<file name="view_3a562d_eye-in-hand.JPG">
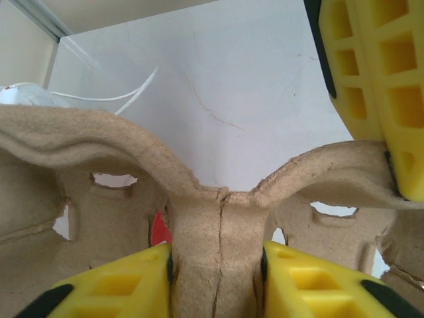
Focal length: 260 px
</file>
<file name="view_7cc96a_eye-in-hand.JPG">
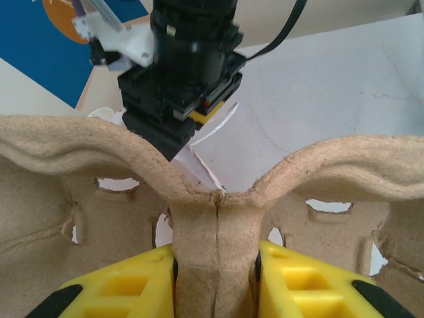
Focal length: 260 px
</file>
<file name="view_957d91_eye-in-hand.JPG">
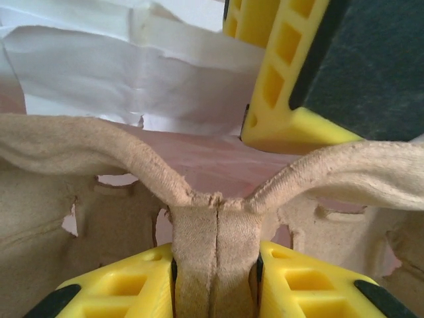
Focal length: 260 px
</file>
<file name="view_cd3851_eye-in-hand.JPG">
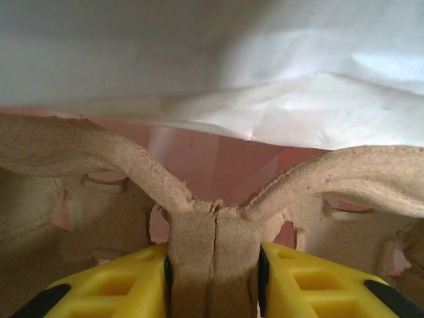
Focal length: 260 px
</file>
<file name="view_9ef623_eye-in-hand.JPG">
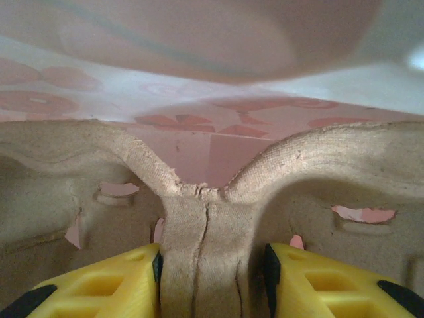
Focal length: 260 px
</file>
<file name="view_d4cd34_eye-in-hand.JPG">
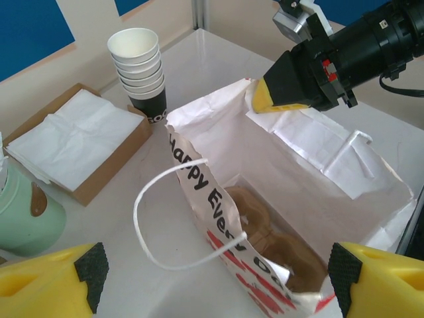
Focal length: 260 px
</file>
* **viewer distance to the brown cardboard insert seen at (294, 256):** 15.0 inches
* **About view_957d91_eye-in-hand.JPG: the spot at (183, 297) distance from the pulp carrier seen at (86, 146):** 2.0 inches
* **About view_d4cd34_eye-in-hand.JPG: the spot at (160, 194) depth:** 19.7 inches
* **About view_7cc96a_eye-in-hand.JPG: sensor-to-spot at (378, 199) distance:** 3.4 inches
